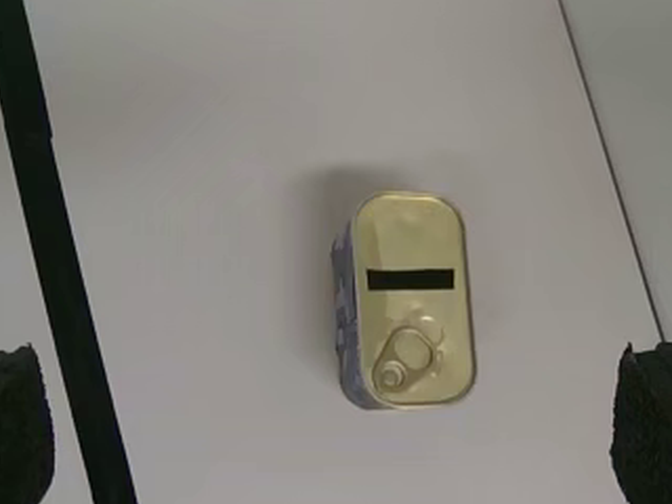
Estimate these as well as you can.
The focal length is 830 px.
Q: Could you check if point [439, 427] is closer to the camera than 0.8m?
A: Yes.
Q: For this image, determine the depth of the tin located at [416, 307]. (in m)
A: Around 0.379m.
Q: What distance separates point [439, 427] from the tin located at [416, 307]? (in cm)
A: Around 7.4cm.
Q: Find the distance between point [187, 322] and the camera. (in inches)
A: Around 15.5in.
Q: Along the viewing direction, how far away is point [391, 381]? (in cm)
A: Around 36.5cm.
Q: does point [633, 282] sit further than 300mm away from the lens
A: Yes.
